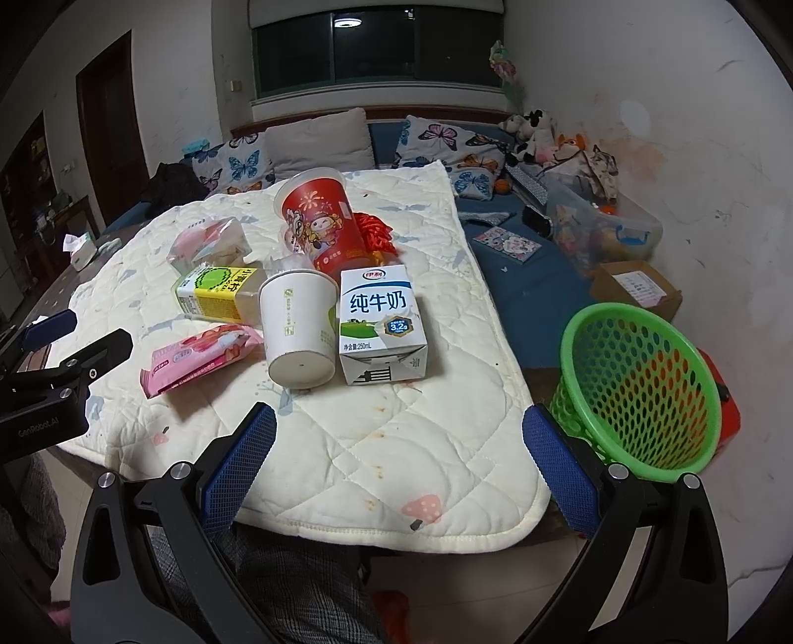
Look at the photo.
- the cardboard box near (381, 332) real width: 6.2 cm
- the cardboard box near (381, 332) vs the green basket near (637, 392) nearer: the cardboard box
